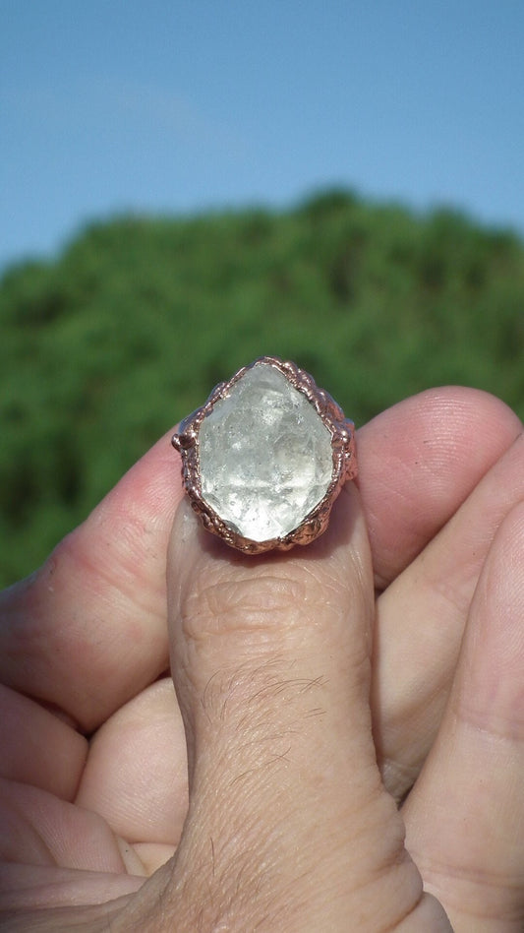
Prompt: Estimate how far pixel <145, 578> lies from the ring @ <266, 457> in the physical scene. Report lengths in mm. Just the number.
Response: 35

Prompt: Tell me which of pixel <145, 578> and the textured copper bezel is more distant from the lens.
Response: pixel <145, 578>

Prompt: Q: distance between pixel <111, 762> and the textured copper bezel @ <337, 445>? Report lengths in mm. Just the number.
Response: 55

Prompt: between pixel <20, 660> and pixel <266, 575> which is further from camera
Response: pixel <20, 660>

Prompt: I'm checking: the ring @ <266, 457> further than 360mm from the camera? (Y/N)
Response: N

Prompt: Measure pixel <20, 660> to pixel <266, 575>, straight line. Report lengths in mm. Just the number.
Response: 44

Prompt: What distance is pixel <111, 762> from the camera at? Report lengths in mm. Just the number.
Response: 176

